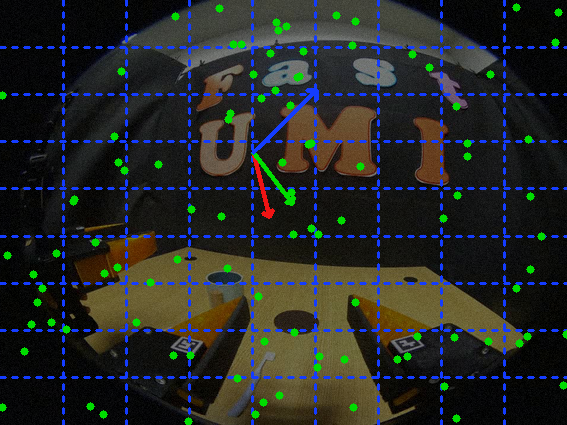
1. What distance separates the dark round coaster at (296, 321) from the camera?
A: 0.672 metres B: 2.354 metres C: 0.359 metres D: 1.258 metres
C: 0.359 metres
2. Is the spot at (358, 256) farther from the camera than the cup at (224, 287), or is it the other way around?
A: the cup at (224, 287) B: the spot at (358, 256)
B: the spot at (358, 256)
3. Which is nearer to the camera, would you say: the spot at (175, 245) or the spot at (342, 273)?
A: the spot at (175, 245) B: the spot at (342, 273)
B: the spot at (342, 273)
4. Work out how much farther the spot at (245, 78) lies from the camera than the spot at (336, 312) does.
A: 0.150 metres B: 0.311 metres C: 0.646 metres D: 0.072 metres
B: 0.311 metres
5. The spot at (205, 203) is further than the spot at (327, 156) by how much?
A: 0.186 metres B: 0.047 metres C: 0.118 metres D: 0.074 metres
A: 0.186 metres
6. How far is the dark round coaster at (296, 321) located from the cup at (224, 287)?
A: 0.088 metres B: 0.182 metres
B: 0.182 metres
